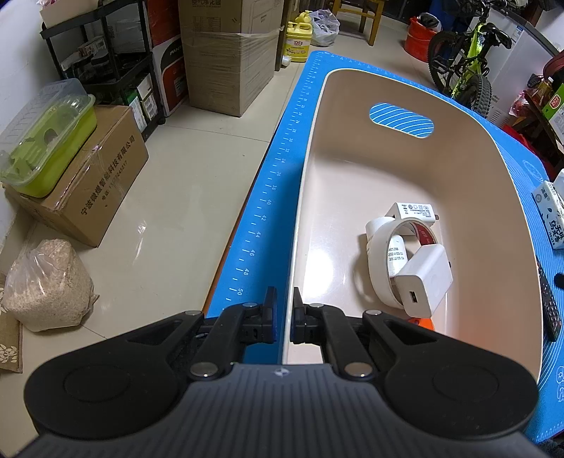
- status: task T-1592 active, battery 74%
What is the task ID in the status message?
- T-1592
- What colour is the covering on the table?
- Blue with white markings
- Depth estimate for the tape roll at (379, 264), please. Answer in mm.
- Close to 221 mm.
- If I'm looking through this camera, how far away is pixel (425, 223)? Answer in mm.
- I'd say 230 mm.
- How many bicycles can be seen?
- There is one bicycle.
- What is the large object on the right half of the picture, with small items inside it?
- A white plastic bin with a handle hole
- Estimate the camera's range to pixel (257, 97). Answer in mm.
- About 1064 mm.
